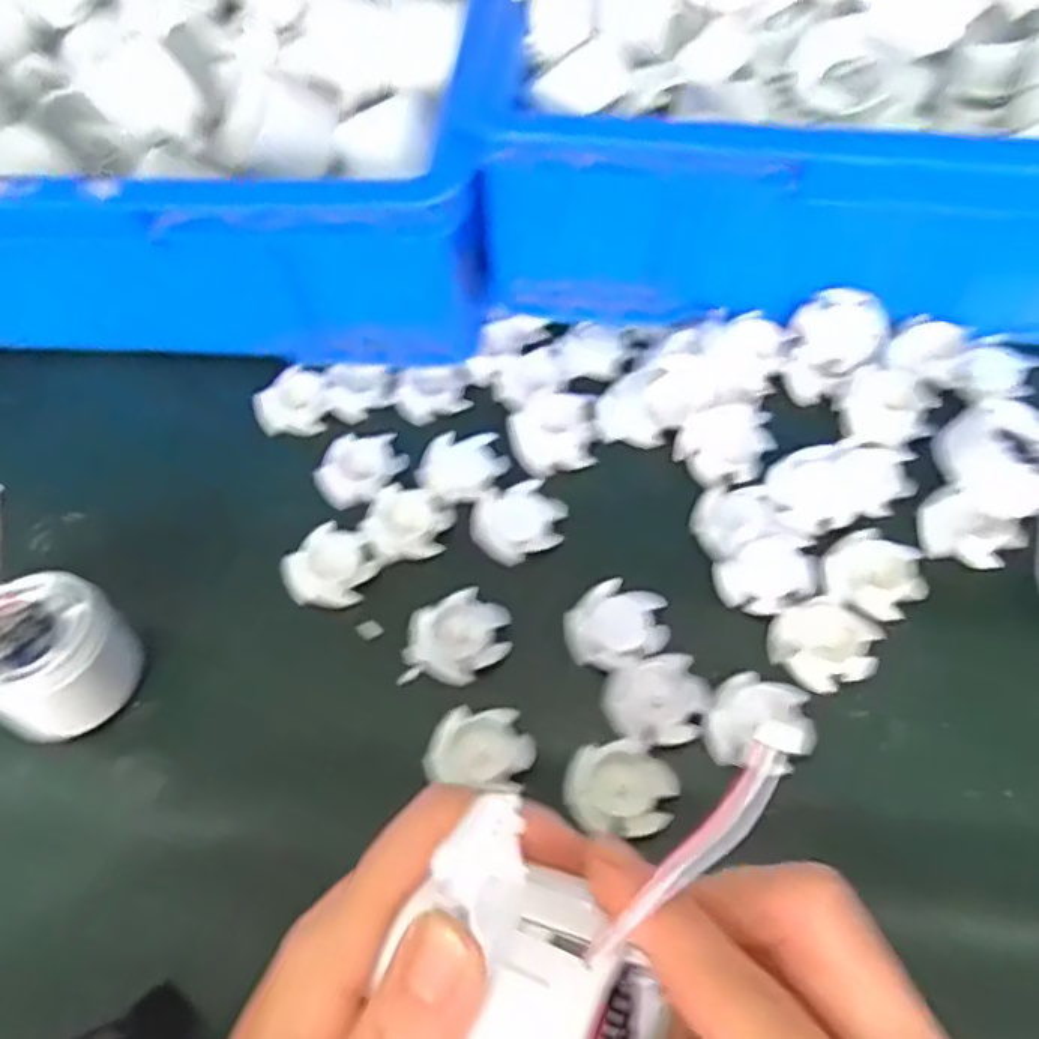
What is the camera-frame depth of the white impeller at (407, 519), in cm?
42.7
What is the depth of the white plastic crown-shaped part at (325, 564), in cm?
41.8
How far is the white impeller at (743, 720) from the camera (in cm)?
35.6
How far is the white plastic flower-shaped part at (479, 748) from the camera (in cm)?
36.1
